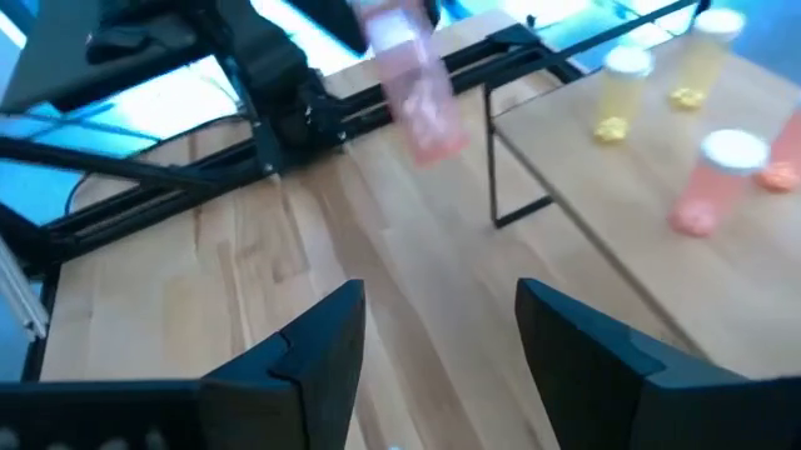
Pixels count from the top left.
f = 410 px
Q: how far are the fingertips from the pink bottle @ (x=735, y=151)? Answer in a sentence.

It measures 0.181m.

In the gripper's frame of reference, is the yellow bottle @ (x=719, y=24) up or down from the jaws' axis, and how much? Answer in a sentence.

I'd say 0.085m up.

Is the yellow bottle @ (x=719, y=24) to the gripper's left or to its right? Tell me briefly.

Right!

The yellow bottle @ (x=719, y=24) — depth? Answer in a sentence.

It's roughly 0.252m from the lens.

